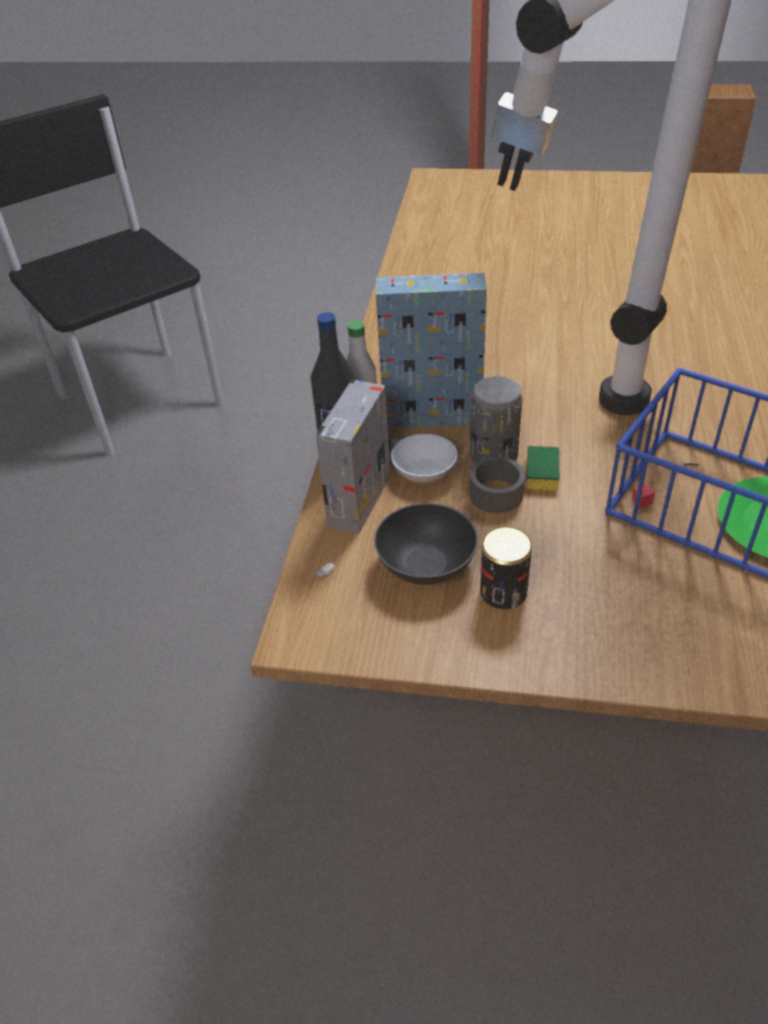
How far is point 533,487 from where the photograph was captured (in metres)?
1.523

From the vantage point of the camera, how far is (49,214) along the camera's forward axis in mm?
3893

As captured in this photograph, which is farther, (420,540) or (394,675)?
(420,540)

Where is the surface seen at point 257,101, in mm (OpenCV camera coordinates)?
(-706, -2290, 4842)

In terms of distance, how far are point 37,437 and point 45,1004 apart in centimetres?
168.6

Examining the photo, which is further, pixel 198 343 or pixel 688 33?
pixel 198 343

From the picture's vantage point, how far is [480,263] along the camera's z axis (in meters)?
2.129

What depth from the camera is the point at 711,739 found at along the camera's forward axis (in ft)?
6.023

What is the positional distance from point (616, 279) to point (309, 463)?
3.301ft

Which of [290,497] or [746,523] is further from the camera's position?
[290,497]

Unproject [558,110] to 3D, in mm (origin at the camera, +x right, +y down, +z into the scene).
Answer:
(909, -2093, 4524)

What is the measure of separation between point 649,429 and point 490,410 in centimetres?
27.9

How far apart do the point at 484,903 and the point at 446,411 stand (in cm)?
92.1

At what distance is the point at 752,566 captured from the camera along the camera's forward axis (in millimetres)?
1357

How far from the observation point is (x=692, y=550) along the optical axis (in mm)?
1405

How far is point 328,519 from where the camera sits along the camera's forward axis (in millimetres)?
1469

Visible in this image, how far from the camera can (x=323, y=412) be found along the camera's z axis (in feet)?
4.913
